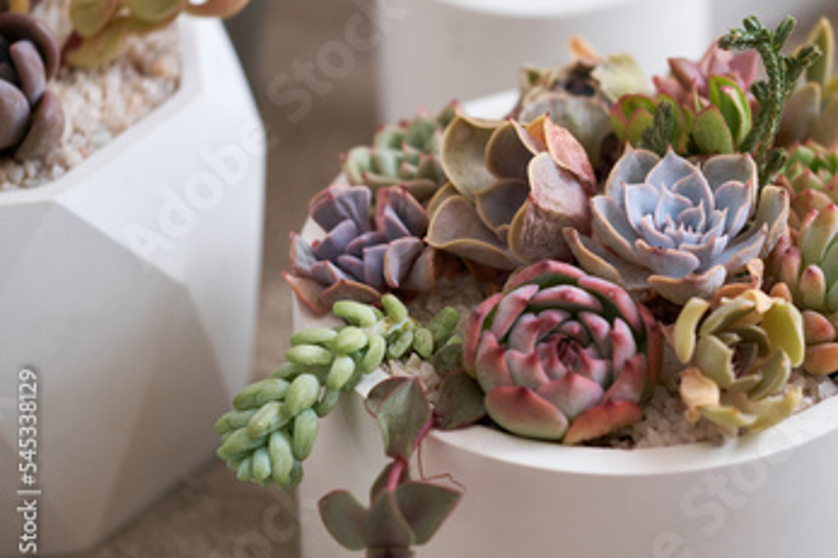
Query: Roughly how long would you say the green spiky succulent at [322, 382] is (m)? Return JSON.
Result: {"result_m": 0.07}
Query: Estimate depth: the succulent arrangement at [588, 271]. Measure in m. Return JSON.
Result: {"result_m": 0.64}
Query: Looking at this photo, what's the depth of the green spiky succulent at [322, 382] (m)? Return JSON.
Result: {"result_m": 0.63}
